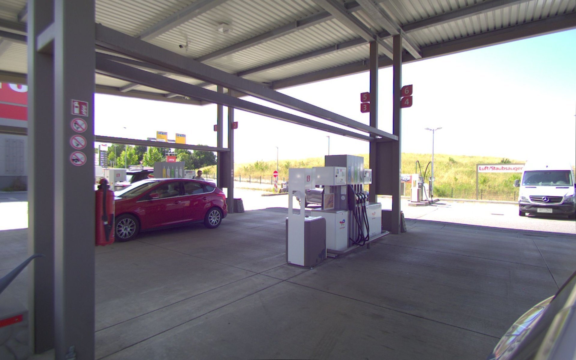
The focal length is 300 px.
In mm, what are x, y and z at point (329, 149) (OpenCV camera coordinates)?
(4185, -2380, 27250)

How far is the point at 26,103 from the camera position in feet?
74.4

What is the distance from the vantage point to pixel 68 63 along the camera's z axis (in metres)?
2.07

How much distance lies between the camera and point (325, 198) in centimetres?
596

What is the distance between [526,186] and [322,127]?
12551 mm

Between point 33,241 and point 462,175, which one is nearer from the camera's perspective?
point 33,241

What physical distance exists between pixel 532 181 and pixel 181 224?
50.7 feet

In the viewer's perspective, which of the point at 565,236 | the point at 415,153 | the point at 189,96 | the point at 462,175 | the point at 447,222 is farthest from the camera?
the point at 415,153

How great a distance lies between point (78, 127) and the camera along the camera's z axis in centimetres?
209

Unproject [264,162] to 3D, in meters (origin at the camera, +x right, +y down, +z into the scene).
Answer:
(-4.73, -3.22, 72.24)

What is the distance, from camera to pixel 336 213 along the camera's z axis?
227 inches

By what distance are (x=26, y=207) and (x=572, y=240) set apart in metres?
20.2

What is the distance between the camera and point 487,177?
40.1 metres

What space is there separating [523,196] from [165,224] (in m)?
15.0

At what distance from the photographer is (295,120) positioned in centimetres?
558

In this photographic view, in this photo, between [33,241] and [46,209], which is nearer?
[33,241]

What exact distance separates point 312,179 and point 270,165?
61.1 metres

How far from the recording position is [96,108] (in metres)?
2.21

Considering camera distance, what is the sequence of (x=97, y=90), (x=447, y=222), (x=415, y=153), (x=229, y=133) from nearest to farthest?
(x=97, y=90) → (x=447, y=222) → (x=229, y=133) → (x=415, y=153)

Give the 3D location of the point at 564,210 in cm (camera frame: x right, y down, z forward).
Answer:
(1157, 135, 1230)

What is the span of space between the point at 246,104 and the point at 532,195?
14420 millimetres

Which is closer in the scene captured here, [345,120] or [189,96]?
[189,96]

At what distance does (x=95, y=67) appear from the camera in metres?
2.21
